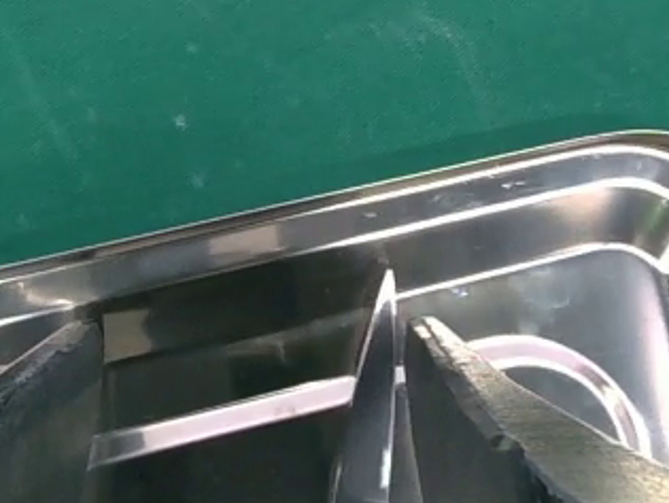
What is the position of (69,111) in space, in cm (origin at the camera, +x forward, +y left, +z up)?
(15.2, 5.0, 2.6)

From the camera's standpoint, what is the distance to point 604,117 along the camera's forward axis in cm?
16.7

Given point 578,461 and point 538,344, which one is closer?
point 578,461

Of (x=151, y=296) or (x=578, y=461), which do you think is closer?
(x=578, y=461)

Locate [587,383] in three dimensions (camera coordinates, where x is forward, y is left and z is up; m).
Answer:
(0.166, -0.049, -0.026)

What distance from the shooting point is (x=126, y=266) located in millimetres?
153

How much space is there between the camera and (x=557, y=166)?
0.536ft

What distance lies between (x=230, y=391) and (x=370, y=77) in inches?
2.59

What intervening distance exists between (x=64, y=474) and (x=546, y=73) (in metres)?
0.115

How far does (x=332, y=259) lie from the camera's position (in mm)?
158

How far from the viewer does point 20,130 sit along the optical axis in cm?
15.1

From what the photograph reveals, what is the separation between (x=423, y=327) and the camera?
139 millimetres

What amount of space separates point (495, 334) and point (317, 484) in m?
0.045

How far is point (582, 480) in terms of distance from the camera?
3.13 inches

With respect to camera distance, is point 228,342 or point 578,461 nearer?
point 578,461

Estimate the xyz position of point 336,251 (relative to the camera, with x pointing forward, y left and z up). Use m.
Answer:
(0.158, 0.000, 0.000)

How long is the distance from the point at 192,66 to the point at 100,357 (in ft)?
0.185

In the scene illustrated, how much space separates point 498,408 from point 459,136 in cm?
7.4

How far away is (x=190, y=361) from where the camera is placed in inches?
6.11

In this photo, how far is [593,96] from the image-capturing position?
0.547 ft

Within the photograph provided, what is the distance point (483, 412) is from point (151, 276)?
0.076m
